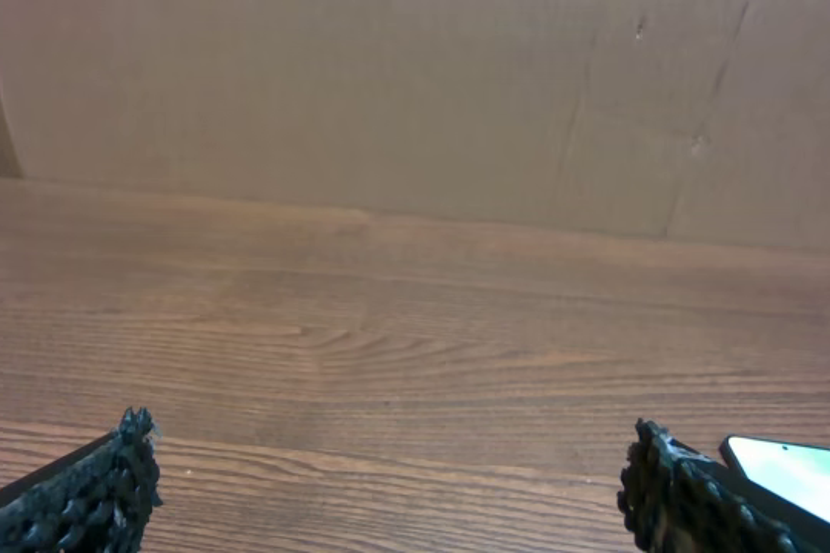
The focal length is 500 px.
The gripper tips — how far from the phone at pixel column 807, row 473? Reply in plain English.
Straight-line range from the fingertips to the phone at pixel column 807, row 473: 0.336 m.
